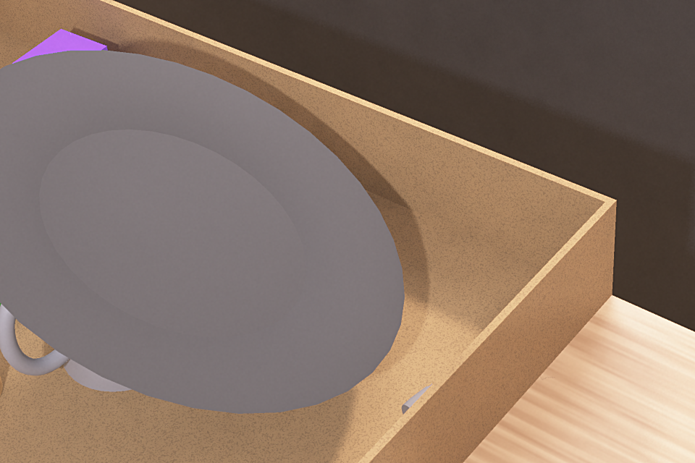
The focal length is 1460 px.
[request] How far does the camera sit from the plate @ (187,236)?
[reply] ~79.9 centimetres.
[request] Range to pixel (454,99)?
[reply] ~137.5 centimetres.
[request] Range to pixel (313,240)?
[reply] ~84.0 centimetres.
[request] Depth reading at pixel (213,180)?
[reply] ~84.2 centimetres.
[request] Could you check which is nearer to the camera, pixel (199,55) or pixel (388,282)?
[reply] Pixel (388,282).
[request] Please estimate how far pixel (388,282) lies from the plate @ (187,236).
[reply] ~11.8 centimetres.
